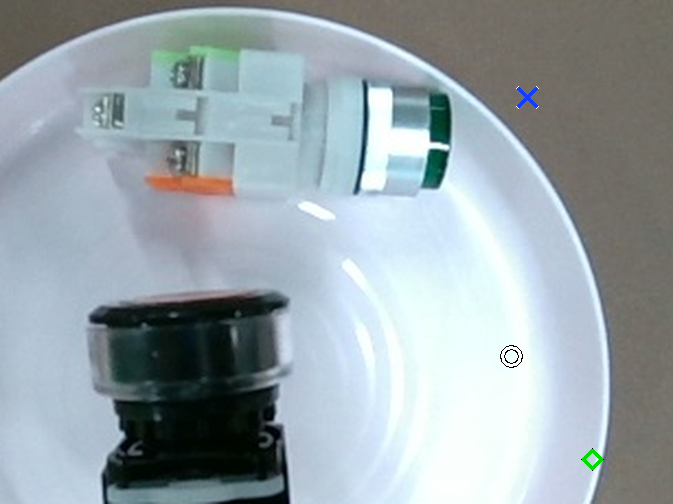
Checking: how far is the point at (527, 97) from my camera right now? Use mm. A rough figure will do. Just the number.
226
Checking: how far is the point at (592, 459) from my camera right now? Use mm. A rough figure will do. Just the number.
209
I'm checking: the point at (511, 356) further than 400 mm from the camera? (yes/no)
No.
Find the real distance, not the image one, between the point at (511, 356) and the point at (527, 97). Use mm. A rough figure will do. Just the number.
67
